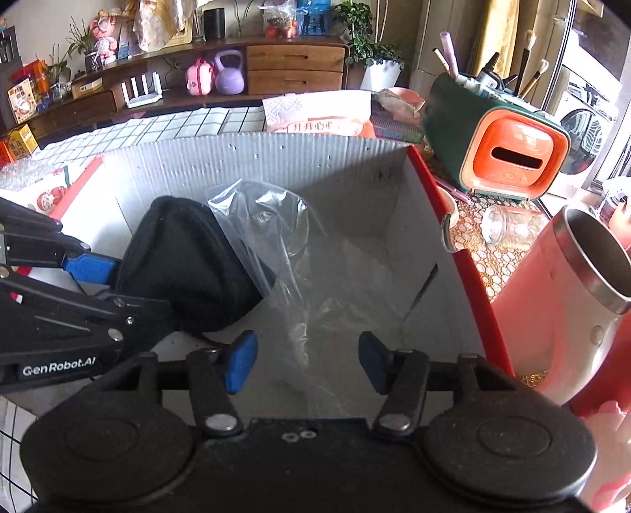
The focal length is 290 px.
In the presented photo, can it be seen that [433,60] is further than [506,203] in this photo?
Yes

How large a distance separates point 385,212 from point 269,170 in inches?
4.33

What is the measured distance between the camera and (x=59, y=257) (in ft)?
0.407

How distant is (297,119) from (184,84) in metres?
1.779

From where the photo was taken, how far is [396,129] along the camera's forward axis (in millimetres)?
375

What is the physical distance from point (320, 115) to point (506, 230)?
249 mm

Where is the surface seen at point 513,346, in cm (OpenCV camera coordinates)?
(15.3, 5.8, 17.7)

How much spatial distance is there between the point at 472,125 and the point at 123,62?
6.401ft

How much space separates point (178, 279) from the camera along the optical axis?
15.6 cm

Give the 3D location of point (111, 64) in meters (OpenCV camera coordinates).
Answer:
(-1.253, -1.287, 1.187)

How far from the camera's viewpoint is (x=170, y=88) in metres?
1.482

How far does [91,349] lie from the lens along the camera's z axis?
91 millimetres

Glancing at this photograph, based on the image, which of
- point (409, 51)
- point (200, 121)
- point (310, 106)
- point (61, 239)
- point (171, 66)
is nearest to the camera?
point (61, 239)

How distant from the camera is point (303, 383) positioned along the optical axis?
196 millimetres

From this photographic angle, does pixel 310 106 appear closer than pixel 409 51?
Yes

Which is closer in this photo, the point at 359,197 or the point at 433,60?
the point at 359,197

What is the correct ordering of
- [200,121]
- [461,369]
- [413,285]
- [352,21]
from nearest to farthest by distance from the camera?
1. [461,369]
2. [413,285]
3. [200,121]
4. [352,21]

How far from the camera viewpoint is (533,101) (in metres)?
0.940

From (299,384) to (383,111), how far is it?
14.78 inches

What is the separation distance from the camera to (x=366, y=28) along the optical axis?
1167 mm

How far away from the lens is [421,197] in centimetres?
19.2

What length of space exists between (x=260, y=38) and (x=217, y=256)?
5.508 feet

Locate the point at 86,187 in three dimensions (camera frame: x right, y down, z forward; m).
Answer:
(-0.187, -0.068, 0.186)
